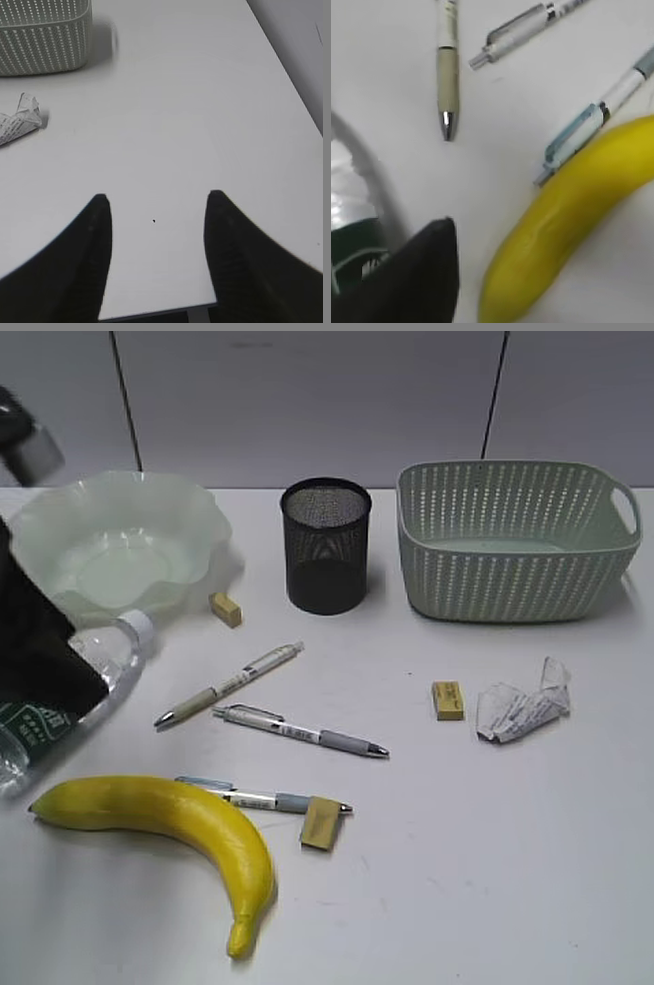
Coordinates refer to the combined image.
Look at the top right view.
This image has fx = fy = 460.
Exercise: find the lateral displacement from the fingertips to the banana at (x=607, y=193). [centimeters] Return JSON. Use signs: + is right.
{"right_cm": 2.2}
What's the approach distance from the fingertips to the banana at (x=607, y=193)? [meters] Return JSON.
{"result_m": 0.117}
